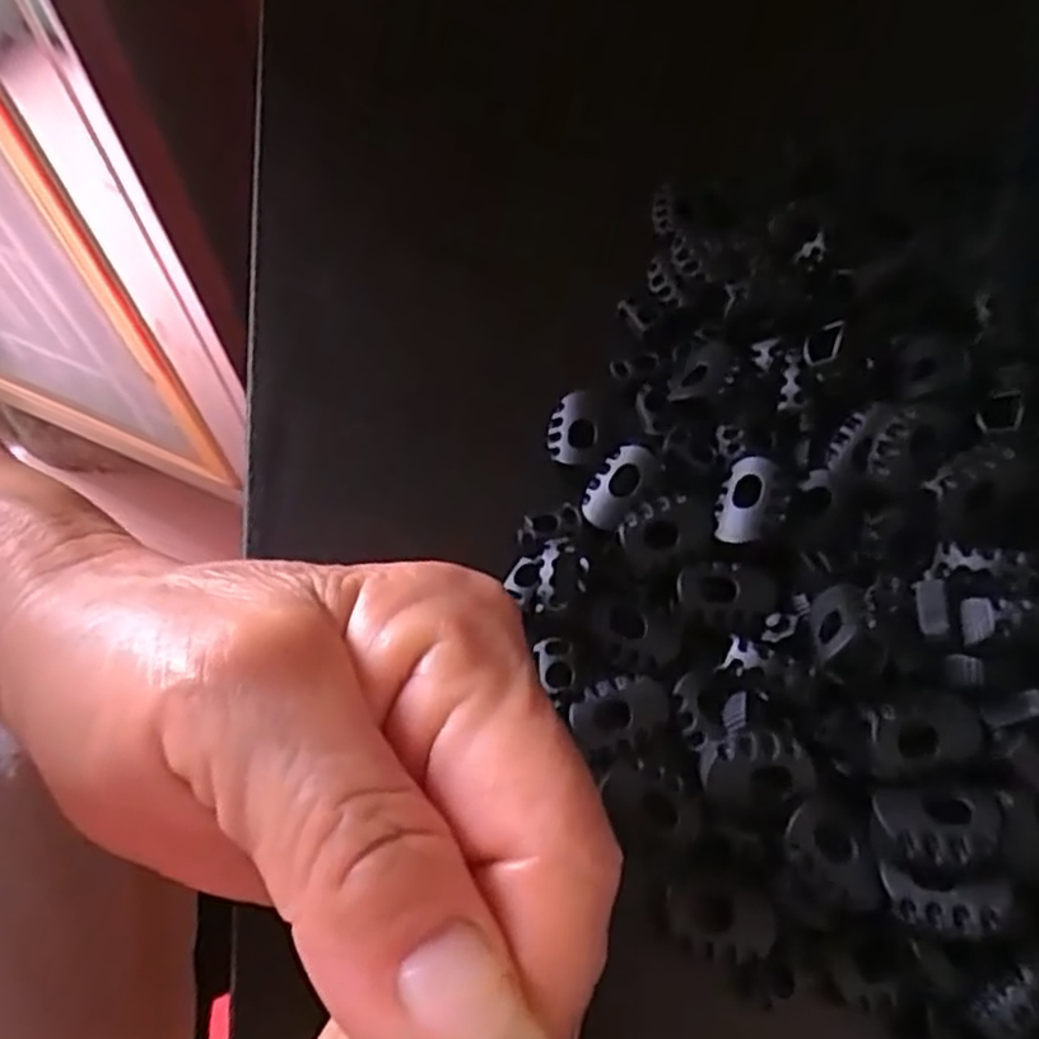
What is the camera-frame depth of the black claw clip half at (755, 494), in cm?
19.3
